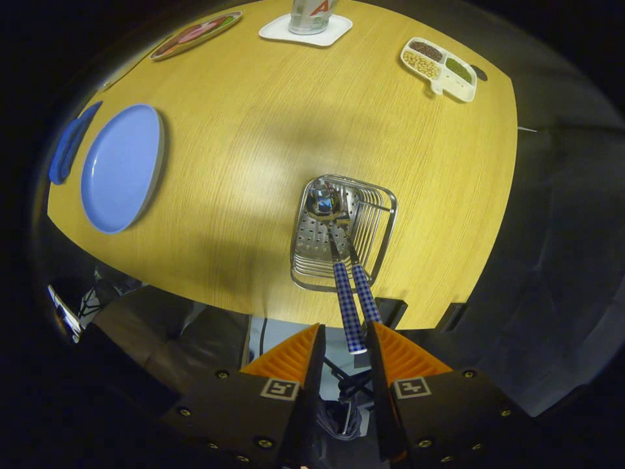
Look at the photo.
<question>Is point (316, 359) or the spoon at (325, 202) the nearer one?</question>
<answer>point (316, 359)</answer>
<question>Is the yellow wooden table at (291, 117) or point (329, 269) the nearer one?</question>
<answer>the yellow wooden table at (291, 117)</answer>
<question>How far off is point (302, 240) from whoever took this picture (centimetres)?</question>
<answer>27.0 cm</answer>
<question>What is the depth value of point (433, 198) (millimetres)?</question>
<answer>277 mm</answer>
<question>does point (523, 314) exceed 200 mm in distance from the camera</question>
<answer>yep</answer>
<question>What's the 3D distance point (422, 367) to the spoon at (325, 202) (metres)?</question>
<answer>0.220 m</answer>
